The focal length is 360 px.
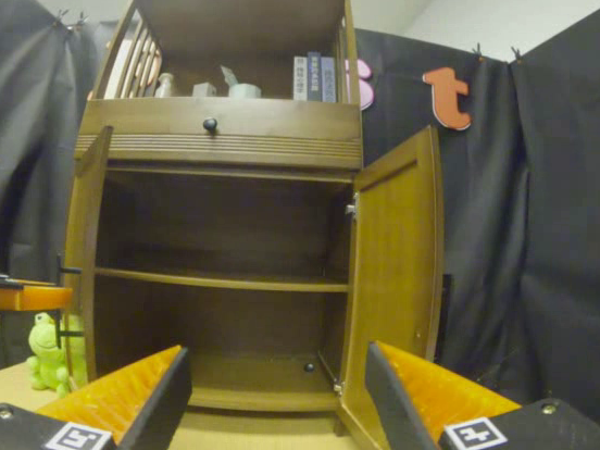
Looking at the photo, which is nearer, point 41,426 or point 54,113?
point 41,426

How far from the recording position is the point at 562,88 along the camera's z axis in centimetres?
95.1

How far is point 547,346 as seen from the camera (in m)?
0.905

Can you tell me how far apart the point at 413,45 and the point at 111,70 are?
3.771 feet

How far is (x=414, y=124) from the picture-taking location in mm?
1142

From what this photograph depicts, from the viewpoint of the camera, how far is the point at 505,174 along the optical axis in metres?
1.105

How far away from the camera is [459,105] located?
1170mm

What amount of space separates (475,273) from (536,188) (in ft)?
1.414

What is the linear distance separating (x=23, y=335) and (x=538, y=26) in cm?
247.1

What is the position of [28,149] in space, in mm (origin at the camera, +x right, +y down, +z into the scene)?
(-877, -267, 854)

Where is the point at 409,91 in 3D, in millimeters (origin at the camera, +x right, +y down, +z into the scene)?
(414, -551, 1161)

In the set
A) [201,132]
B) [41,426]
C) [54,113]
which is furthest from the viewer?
[54,113]

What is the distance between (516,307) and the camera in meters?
1.073

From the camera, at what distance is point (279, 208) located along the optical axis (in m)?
1.017

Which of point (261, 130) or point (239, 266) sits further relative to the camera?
point (239, 266)

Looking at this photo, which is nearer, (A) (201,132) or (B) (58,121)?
(A) (201,132)

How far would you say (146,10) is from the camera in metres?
0.802

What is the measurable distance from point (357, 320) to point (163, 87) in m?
0.850

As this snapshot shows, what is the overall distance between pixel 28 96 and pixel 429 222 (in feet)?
4.240

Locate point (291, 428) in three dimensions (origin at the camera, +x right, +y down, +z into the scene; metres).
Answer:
(-0.009, 0.540, 0.684)

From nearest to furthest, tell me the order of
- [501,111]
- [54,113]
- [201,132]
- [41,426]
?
[41,426], [201,132], [54,113], [501,111]

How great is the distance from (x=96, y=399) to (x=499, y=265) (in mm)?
1265

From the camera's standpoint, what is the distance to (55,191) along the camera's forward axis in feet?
3.079
